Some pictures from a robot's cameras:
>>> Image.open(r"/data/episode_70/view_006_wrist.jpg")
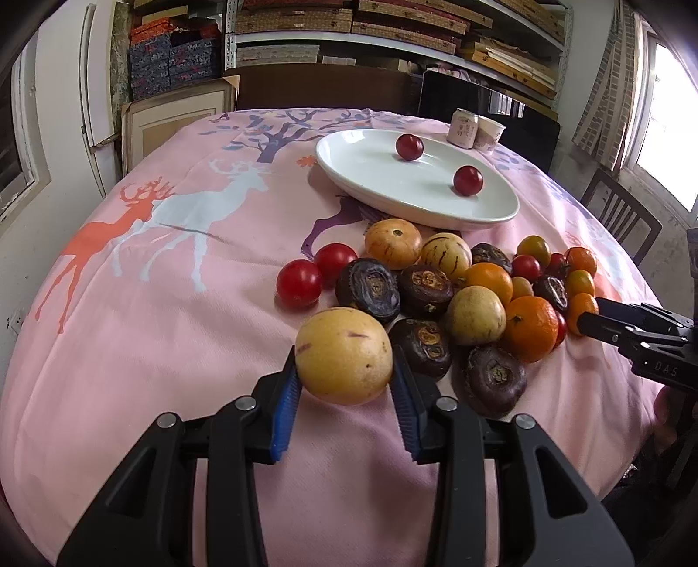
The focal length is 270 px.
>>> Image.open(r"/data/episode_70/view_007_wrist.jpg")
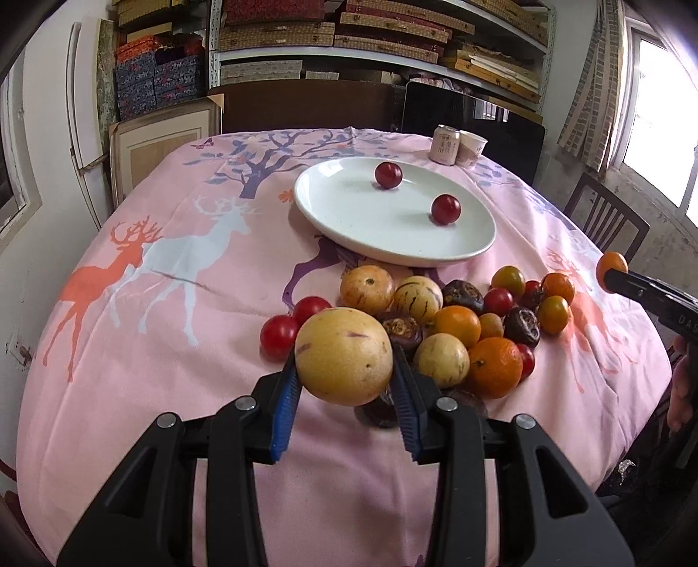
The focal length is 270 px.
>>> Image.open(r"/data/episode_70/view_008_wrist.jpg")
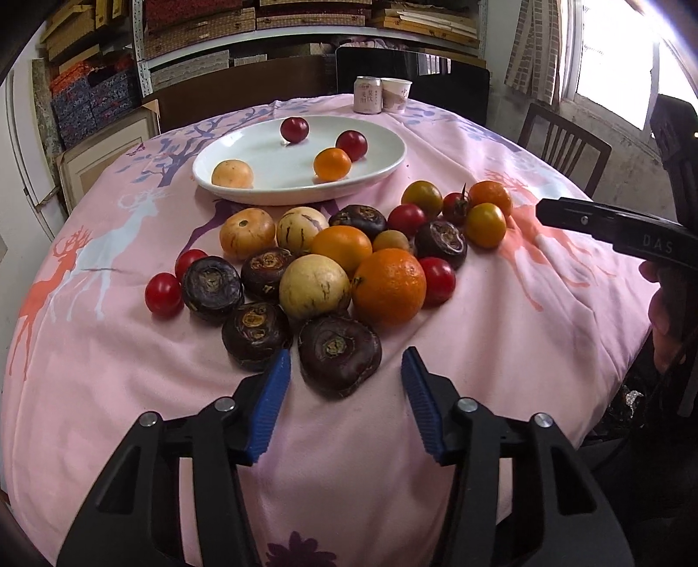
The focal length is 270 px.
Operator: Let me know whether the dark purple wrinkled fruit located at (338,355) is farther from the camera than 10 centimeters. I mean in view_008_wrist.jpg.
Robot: yes
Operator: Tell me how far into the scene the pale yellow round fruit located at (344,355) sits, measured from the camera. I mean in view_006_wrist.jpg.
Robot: 9.2 centimeters
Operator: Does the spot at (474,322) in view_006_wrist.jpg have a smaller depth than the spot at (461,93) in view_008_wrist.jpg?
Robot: yes
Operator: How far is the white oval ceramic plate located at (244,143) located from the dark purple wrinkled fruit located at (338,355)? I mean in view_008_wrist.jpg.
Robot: 34.5 centimeters
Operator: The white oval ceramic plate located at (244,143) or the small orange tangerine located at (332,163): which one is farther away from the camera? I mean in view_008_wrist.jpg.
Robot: the white oval ceramic plate
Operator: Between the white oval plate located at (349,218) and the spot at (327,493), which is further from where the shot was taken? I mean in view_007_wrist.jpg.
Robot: the white oval plate located at (349,218)
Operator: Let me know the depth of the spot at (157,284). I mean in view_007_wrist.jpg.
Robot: 21.1 centimeters
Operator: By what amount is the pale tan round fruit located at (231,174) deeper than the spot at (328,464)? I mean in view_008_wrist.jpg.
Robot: 12.6 centimeters
